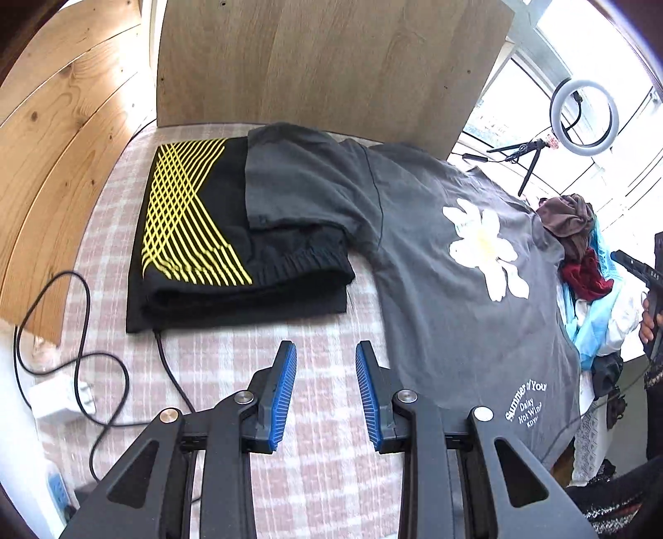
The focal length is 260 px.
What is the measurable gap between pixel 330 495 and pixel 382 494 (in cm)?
5.3

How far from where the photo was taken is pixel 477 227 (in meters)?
0.380

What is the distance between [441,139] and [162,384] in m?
0.570

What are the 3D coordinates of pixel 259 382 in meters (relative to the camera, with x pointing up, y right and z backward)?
(-0.037, -0.025, -0.085)

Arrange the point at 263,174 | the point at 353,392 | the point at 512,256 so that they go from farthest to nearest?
the point at 512,256
the point at 263,174
the point at 353,392

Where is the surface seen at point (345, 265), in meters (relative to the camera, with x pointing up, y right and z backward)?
(0.014, 0.016, -0.235)

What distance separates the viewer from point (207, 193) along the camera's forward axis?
0.239m

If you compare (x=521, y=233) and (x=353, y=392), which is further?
(x=521, y=233)

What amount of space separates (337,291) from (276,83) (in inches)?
13.20

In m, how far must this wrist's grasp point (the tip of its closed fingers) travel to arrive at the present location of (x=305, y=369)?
0.095

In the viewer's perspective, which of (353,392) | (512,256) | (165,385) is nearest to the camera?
(165,385)

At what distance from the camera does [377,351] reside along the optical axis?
238 millimetres

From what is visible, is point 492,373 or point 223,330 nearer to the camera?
point 223,330

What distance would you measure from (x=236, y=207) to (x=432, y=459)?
0.835 feet

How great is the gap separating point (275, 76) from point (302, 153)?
0.162 m

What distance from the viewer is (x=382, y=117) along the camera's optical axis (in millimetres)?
373

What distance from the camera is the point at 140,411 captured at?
15.2 centimetres

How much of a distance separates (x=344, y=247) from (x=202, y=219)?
0.144 m

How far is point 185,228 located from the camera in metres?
0.214

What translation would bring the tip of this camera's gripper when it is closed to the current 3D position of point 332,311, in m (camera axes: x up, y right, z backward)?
(0.005, 0.004, -0.107)

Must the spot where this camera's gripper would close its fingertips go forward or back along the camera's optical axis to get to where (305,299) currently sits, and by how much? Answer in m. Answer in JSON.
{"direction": "forward", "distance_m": 0.099}

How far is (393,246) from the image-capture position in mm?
296

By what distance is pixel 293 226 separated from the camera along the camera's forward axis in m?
0.243

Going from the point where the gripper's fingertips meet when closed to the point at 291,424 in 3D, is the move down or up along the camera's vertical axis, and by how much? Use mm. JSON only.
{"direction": "down", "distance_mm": 87}

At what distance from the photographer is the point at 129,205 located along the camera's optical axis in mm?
223

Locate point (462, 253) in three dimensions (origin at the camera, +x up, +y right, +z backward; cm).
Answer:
(3.9, 19.8, -33.7)
